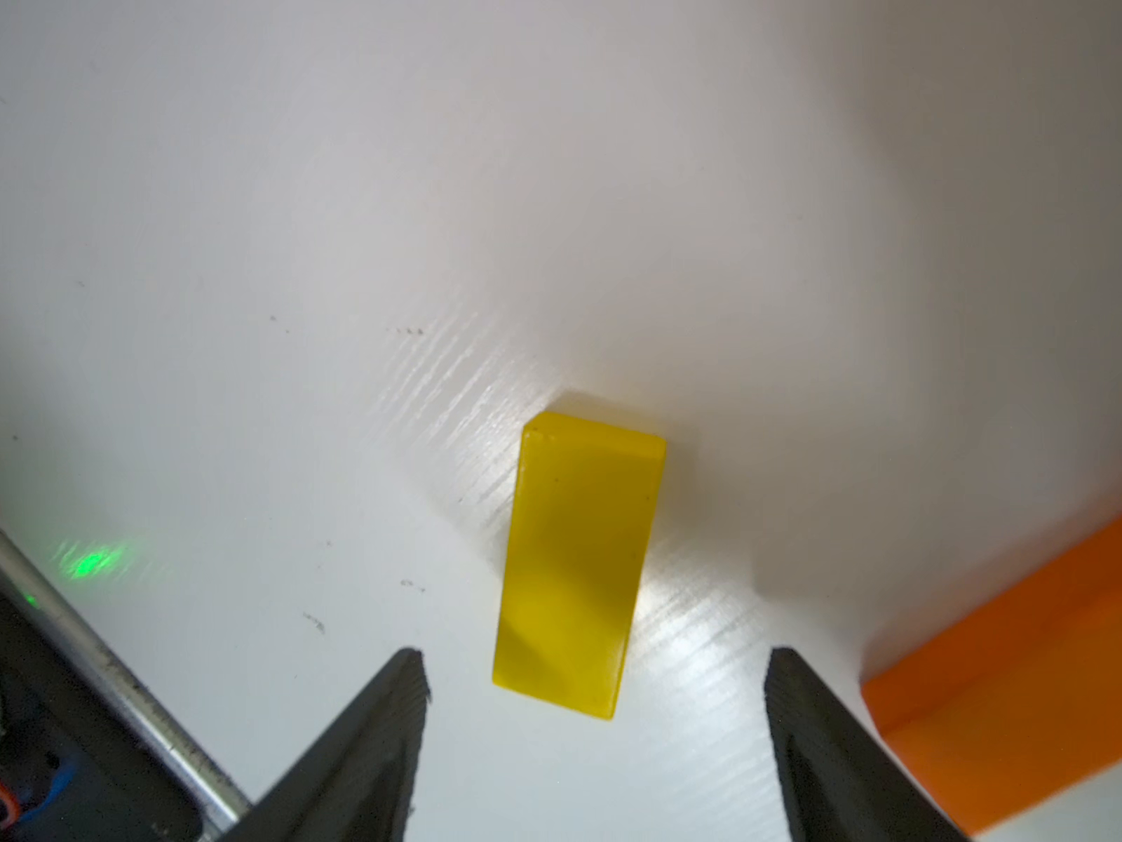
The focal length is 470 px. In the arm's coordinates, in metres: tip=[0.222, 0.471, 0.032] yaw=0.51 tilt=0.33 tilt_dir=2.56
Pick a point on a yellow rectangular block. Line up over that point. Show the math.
Yellow rectangular block: pixel (576, 566)
Spot straight below the gripper: (592, 664)
Error right in the image ≈ -0.003 m
Error up in the image ≈ 0.021 m
Image right, in the arm's axes = (cos(yaw), sin(yaw)) = (cos(0.51), sin(0.51)) = (0.873, 0.488)
Image up, in the arm's axes = (-sin(yaw), cos(yaw)) = (-0.488, 0.873)
Move = error right × image right + error up × image up = -0.003 × (0.873, 0.488) + 0.021 × (-0.488, 0.873) = (-0.013, 0.017) m
Goal = tip + move = (0.222, 0.471) + (-0.013, 0.017) = (0.209, 0.488) m
Length of the move = √((-0.013)² + 0.017²) = 0.021 m
Lined up already (within 0.02 m)? 0.021 ≥ 0.02, so no
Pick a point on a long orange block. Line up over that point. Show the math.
Long orange block: pixel (1074, 656)
Spot straight below the gripper: (592, 664)
Error right in the image ≈ 0.091 m
Error up in the image ≈ 0.011 m
Image right, in the arm's axes = (cos(yaw), sin(yaw)) = (cos(0.51), sin(0.51)) = (0.873, 0.488)
Image up, in the arm's axes = (-sin(yaw), cos(yaw)) = (-0.488, 0.873)
Move = error right × image right + error up × image up = 0.091 × (0.873, 0.488) + 0.011 × (-0.488, 0.873) = (0.074, 0.054) m
Goal = tip + move = (0.222, 0.471) + (0.074, 0.054) = (0.296, 0.525) m
Length of the move = √(0.074² + 0.054²) = 0.092 m
Lined up already (within 0.02 m)? 0.092 ≥ 0.02, so no
